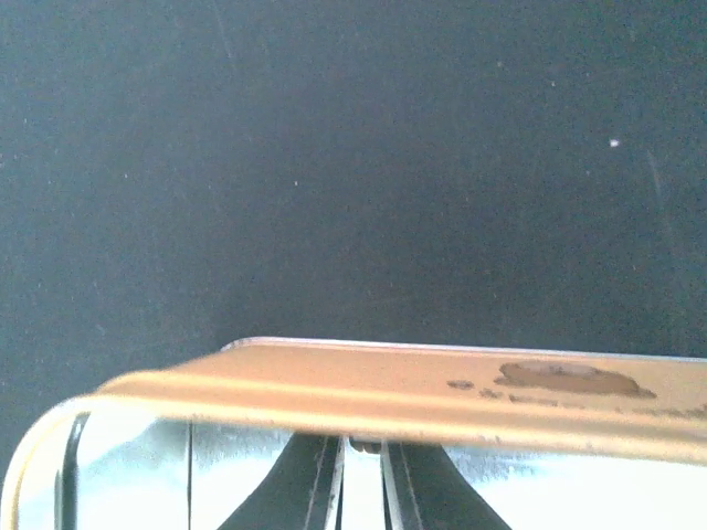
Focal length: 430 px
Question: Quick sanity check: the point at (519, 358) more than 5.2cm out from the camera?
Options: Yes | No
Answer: Yes

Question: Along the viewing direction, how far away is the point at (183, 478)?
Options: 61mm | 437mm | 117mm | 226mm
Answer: 117mm

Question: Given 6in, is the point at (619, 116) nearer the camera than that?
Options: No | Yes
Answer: Yes

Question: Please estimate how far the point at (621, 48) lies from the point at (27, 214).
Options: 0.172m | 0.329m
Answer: 0.172m

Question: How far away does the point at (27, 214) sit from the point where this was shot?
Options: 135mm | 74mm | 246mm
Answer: 135mm

